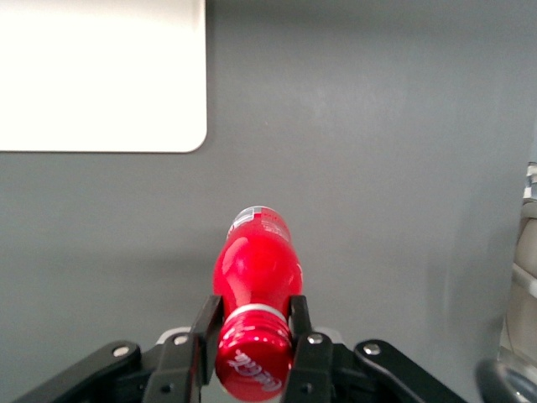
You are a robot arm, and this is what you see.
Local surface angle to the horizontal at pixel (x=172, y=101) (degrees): 0
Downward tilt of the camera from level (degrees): 83
